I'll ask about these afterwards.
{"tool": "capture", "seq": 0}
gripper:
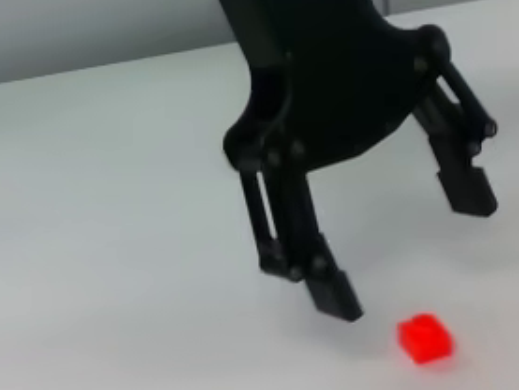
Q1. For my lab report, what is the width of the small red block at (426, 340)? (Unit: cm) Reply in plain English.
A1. Around 1.8 centimeters, I'd say.

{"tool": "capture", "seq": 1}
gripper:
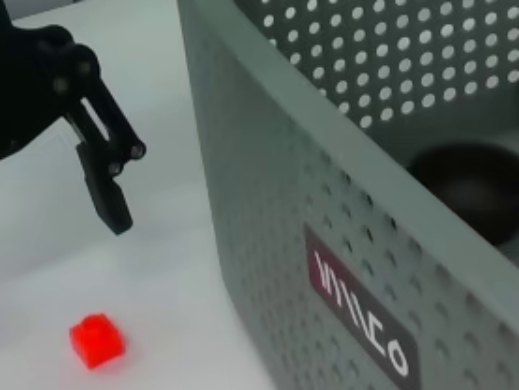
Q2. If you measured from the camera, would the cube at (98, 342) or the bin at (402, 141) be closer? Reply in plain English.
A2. It looks like the cube is nearer.

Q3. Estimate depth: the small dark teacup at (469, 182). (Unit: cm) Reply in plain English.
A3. Roughly 46.4 centimeters.

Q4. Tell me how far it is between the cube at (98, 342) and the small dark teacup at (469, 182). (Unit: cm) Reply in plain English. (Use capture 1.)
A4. ~16.4 centimeters

